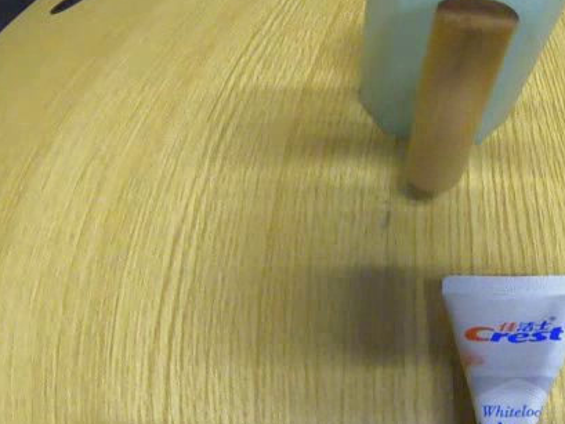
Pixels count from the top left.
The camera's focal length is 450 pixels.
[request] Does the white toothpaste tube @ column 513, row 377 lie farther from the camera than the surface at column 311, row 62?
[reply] No
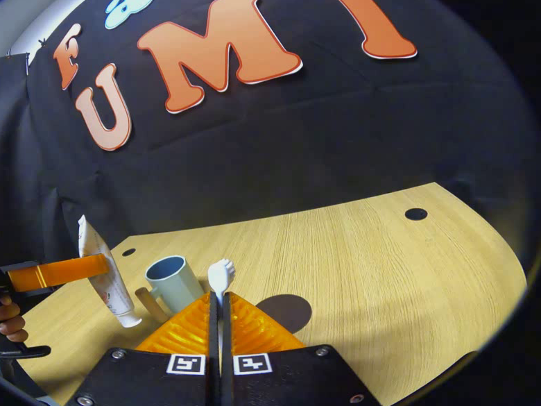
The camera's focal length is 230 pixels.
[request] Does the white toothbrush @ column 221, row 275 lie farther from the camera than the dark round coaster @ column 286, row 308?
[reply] No
